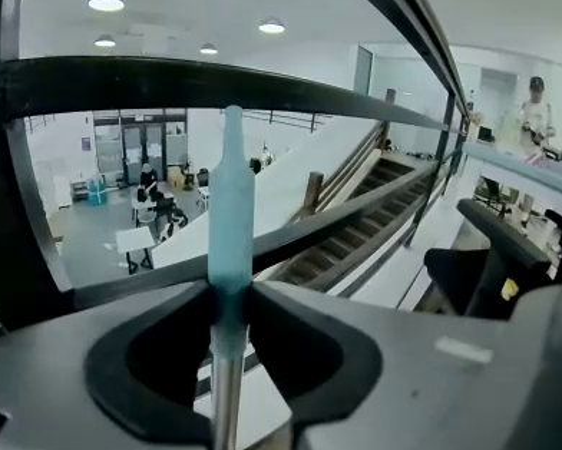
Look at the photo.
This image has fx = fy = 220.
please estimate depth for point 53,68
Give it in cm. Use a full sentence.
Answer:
From the lens, point 53,68 is about 4.9 cm away.
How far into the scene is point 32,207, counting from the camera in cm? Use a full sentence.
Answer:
Looking through the camera, point 32,207 is about 7.5 cm away.
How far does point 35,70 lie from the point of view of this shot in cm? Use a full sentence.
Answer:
Relative to the camera, point 35,70 sits at a depth of 4.2 cm.
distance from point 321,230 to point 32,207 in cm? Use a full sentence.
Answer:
The straight-line distance between point 321,230 and point 32,207 is 29.5 cm.
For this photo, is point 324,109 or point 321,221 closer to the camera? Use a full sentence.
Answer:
Weighing point 324,109 against point 321,221 for camera distance, the nearer is point 324,109.
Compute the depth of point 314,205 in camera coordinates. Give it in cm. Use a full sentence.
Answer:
Point 314,205 is at a depth of 301.8 cm.
